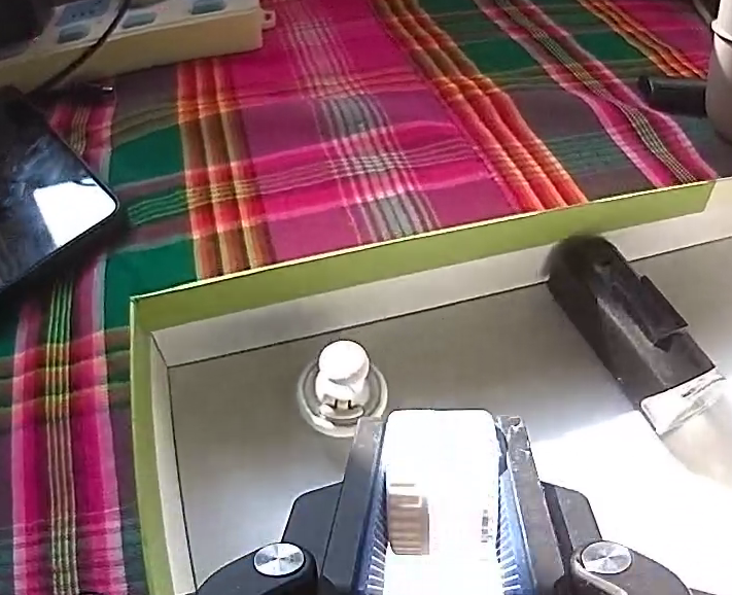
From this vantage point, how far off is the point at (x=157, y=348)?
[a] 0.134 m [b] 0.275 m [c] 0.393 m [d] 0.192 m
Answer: [d] 0.192 m
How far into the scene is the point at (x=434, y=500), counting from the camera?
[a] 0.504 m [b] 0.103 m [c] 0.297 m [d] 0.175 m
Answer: [b] 0.103 m
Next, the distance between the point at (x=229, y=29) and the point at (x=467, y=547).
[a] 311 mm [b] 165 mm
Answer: [a] 311 mm
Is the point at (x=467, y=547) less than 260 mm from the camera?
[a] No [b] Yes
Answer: [b] Yes
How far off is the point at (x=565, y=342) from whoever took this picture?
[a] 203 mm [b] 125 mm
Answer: [a] 203 mm
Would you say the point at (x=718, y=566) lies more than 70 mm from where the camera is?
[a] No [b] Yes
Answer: [b] Yes
